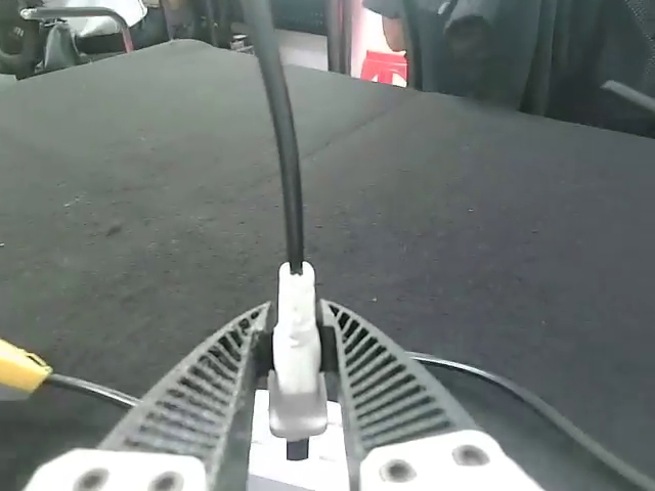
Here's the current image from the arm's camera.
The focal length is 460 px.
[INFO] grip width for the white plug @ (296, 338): 12 mm.
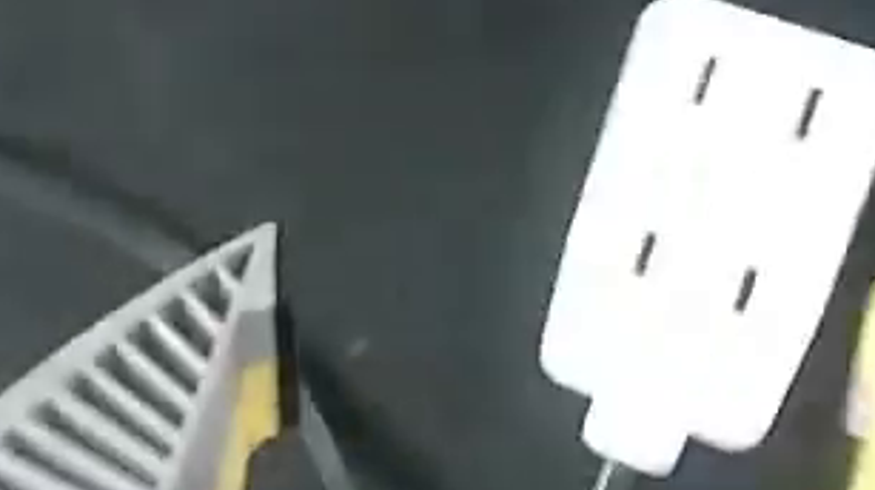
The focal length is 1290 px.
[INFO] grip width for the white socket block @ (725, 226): 33 mm.
